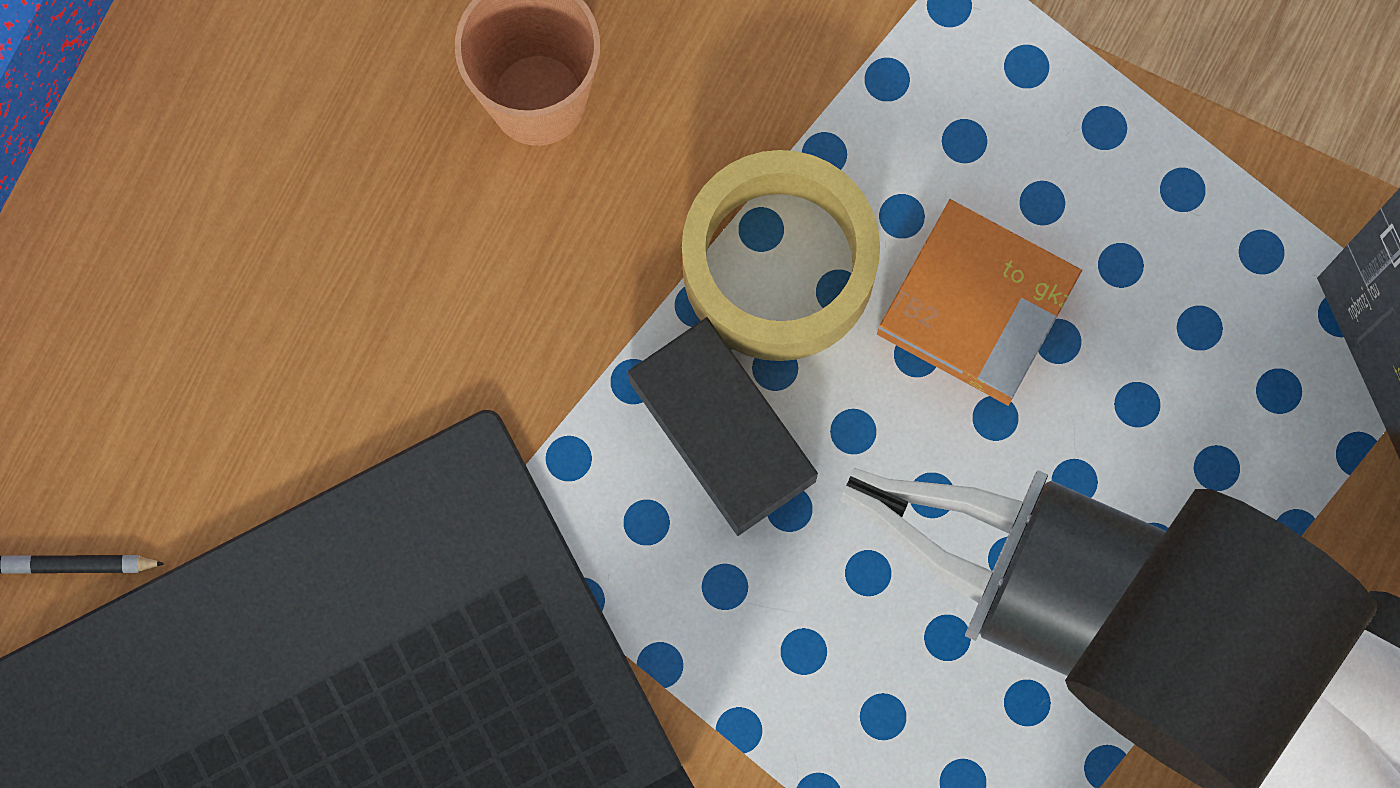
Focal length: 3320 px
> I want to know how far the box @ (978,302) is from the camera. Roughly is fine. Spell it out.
one hundred sixty-eight centimetres
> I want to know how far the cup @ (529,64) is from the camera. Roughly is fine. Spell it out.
one hundred seventy-three centimetres
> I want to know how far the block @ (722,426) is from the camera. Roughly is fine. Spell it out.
one hundred sixty-six centimetres
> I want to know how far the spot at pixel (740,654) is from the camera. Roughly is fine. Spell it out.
one hundred sixty-eight centimetres
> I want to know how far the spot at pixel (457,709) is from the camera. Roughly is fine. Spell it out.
one hundred sixty-six centimetres
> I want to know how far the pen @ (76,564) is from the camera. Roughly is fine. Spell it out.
one hundred sixty-eight centimetres
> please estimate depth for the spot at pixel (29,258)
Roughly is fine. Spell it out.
one hundred seventy-one centimetres
